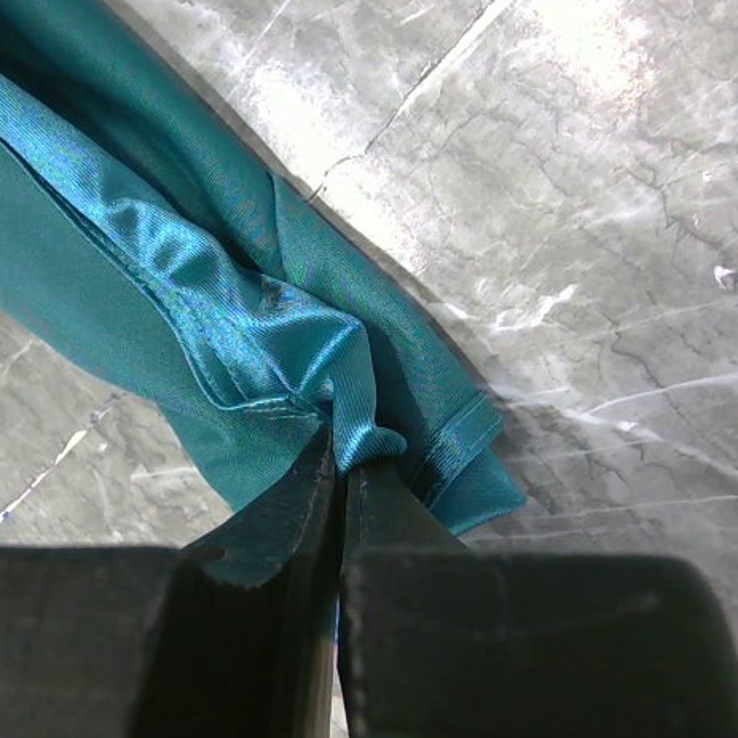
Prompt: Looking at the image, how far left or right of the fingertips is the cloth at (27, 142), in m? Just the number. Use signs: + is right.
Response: -0.081

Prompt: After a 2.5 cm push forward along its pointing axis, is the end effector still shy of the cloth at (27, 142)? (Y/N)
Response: Y

